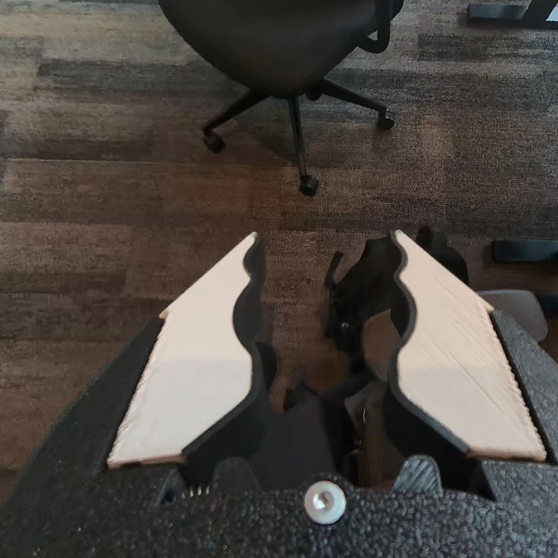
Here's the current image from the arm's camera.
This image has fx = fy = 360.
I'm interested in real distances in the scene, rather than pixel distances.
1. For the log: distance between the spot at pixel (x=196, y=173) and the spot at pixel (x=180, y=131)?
The real-world distance between the spot at pixel (x=196, y=173) and the spot at pixel (x=180, y=131) is approximately 0.20 m.
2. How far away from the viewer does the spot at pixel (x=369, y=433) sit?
Seen from the camera, the spot at pixel (x=369, y=433) lies at a depth of 0.52 m.
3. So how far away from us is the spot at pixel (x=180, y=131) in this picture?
The spot at pixel (x=180, y=131) lies at roughly 1.40 m from the camera.
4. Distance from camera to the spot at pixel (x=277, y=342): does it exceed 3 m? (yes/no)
No
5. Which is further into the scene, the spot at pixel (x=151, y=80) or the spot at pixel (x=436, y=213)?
Of the pair the spot at pixel (x=151, y=80) and the spot at pixel (x=436, y=213), the one farther out is the spot at pixel (x=151, y=80).
